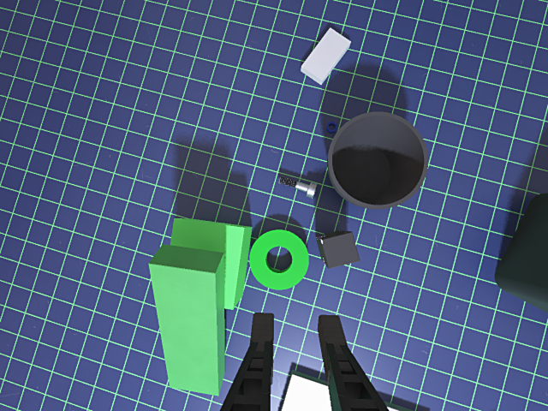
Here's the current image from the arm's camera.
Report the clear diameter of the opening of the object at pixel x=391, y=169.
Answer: 9.3 cm
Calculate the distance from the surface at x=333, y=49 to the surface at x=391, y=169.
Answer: 16.8 cm
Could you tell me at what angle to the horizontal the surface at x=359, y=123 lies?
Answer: 84°
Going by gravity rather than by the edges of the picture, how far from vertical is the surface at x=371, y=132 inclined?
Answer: 13°
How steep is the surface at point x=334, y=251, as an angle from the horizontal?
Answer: 0°
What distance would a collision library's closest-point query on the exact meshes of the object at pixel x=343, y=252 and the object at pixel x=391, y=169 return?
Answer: 2.7 cm
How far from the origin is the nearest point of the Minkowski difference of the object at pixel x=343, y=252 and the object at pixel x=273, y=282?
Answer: 1.5 cm
